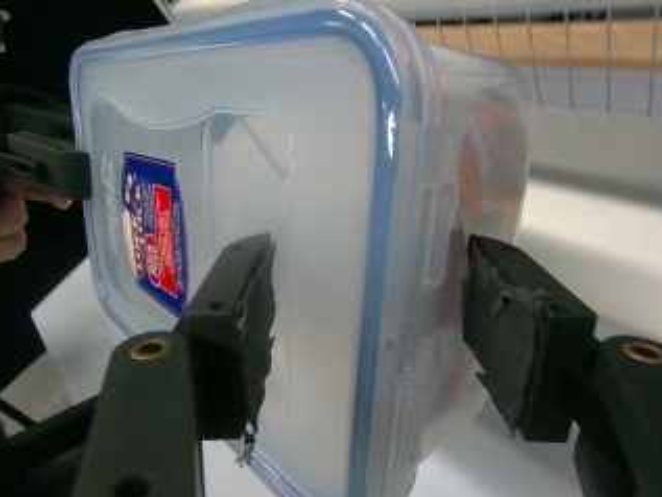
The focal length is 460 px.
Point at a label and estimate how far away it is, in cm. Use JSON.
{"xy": [155, 230], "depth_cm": 17.9}
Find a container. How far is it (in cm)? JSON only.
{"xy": [299, 241], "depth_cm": 9.5}
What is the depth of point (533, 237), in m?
0.290
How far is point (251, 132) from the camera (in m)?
0.102
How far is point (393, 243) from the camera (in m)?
0.080
